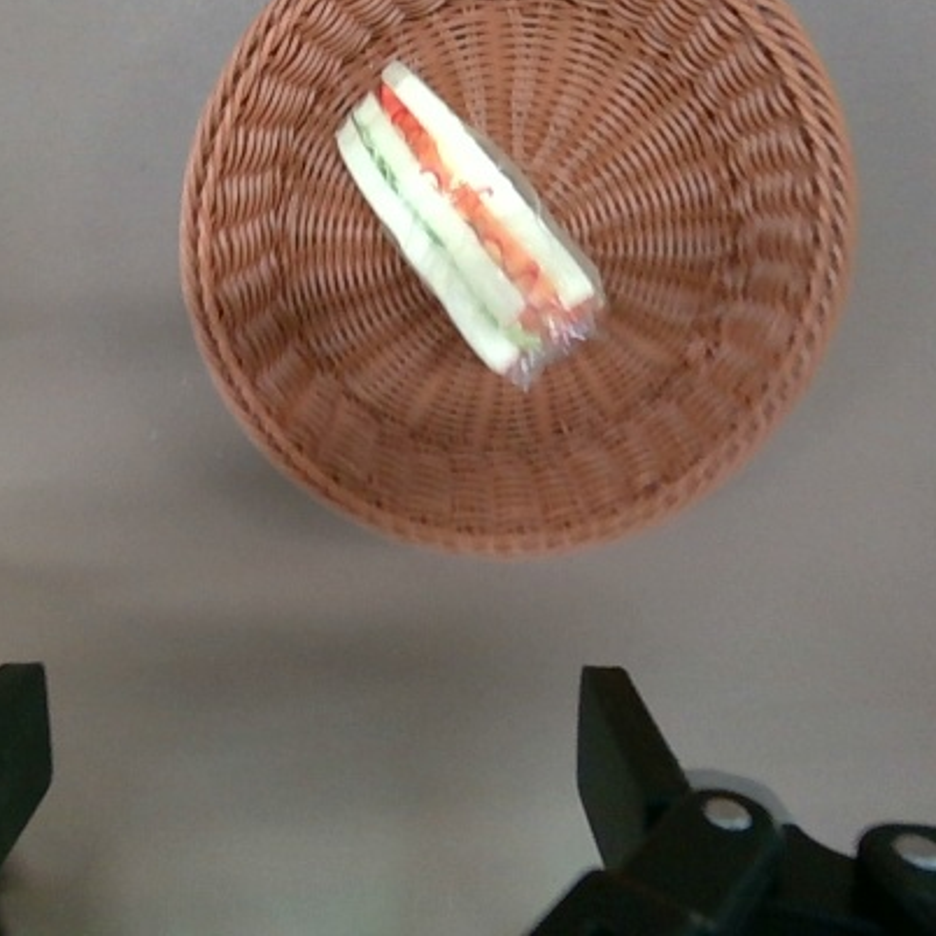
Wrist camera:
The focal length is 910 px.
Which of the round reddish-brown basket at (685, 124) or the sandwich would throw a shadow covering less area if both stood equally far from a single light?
the sandwich
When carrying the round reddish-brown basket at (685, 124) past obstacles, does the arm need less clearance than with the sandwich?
no
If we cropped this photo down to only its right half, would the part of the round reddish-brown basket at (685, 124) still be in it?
yes
